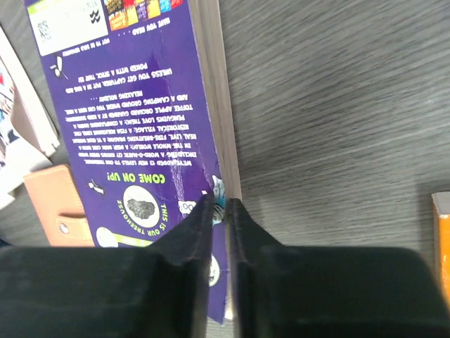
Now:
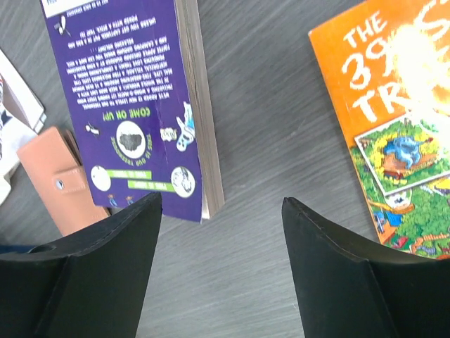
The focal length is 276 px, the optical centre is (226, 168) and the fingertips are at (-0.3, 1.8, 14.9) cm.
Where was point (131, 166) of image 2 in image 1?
[141, 235]
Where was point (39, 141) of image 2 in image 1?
[46, 176]
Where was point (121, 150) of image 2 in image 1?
[130, 216]
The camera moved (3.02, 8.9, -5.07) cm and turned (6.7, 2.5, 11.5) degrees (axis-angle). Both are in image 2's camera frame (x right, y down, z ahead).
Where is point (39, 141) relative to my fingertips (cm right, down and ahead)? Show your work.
Same point in image 1: (46, 176)
Lens distortion: small
With the camera's turn undone = (46, 176) rotated by (-6.7, -2.5, -11.5) degrees = (34, 248)
Shift in y = 248 - 141 = 107 px
Pixels from centre = 248 - 168 = 80 px
Depth = (focal length * move down - pixels from centre * move ahead) / shift = (276 * 8.9 - 80 * (-5.07)) / 107 = (2456.4 - (-405.6)) / 107 = 2862 / 107 = 26.7 cm
Right of the camera = (x - centre x) * depth / focal length = (39 - 226) * 26.7 / 276 = -18.1 cm
Down from the camera = (y - centre y) * depth / focal length = (141 - 168) * 26.7 / 276 = -2.6 cm
From the fingertips = (right, down, depth) - fingertips = (-18.1, -2.6, 26.7) - (-0.3, 1.8, 14.9) = (-17.8, -4.4, 11.8) cm
Between the fingers? no
